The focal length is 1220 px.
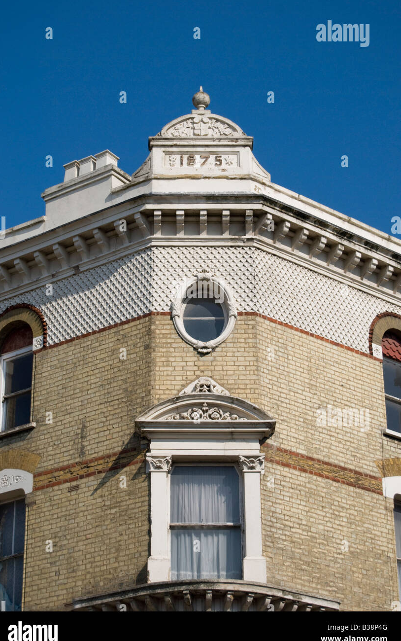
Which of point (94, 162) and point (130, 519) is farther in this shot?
point (94, 162)

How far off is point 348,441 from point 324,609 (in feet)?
12.0

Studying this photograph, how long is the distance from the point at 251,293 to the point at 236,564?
5156 millimetres

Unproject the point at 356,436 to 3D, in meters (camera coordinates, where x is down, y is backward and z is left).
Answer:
(2.20, -23.22, -2.96)

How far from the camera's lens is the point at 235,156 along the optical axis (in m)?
23.9

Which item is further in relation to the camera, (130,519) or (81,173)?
(81,173)

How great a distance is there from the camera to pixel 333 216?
81.2ft

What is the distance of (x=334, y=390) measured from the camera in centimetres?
2337

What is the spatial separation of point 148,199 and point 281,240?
2752 mm

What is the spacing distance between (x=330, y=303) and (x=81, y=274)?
500cm

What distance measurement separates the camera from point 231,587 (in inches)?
778

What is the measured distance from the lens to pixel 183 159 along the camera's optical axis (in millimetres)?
23887

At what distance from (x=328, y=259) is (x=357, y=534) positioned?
18.5ft

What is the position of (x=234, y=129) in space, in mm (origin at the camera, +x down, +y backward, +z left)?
(-3777, -24167, -677)

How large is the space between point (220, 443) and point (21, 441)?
170 inches

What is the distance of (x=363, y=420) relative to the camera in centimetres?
2352

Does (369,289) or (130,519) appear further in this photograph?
(369,289)

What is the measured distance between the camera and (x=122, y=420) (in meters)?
22.1

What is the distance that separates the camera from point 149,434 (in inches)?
842

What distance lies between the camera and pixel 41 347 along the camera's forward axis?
24.2m

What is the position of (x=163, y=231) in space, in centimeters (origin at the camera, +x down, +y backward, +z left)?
(-172, -2350, 72)
